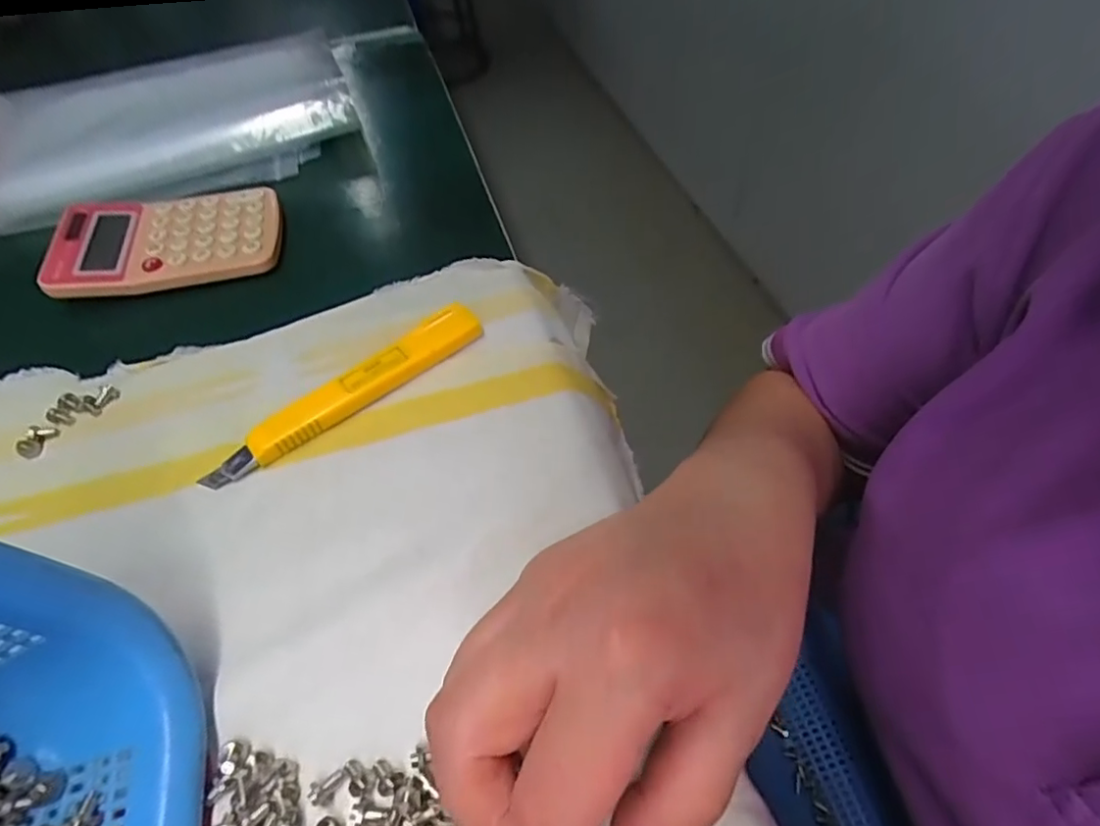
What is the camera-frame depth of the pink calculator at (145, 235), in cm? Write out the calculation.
Opposite edges: (43, 257), (282, 232)
Actual size across the view ≈ 13.6 cm
Size in the image = √((282 - 43)² + (257 - 232)²) = 240 px
Focal length ≈ 580 px
Depth = focal length · actual size / size in the image = 580 · 13.6 / 240 = 32.9 cm
